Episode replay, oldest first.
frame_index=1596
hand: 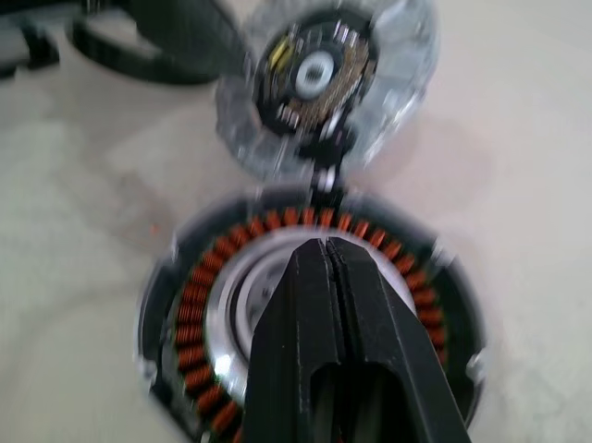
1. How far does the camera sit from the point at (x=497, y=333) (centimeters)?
12.3 centimeters.
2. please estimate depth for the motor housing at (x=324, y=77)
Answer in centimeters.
13.5 centimeters.
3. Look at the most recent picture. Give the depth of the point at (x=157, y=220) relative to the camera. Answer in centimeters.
14.4 centimeters.
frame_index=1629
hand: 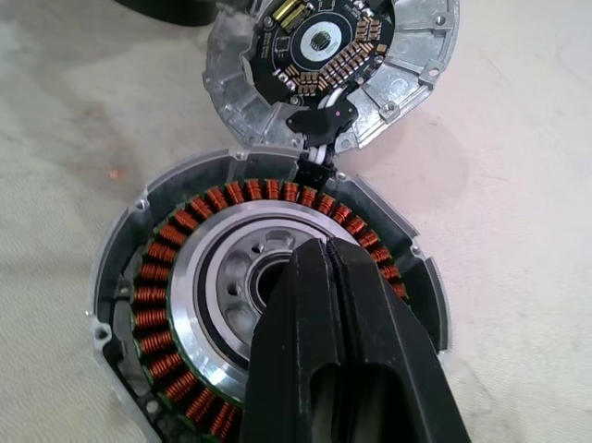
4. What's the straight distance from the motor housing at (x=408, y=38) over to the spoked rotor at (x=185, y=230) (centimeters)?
9.2 centimeters.
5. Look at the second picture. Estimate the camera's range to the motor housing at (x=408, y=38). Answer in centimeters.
11.6 centimeters.
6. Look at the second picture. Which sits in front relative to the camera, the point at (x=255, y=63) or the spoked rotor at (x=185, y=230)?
The spoked rotor at (x=185, y=230).
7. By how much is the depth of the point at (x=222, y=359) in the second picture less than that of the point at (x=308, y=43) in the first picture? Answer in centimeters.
5.4 centimeters.
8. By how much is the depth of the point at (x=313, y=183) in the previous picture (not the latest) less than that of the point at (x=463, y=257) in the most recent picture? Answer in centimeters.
2.4 centimeters.
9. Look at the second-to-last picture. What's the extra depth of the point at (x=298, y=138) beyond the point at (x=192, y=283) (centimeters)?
2.5 centimeters.
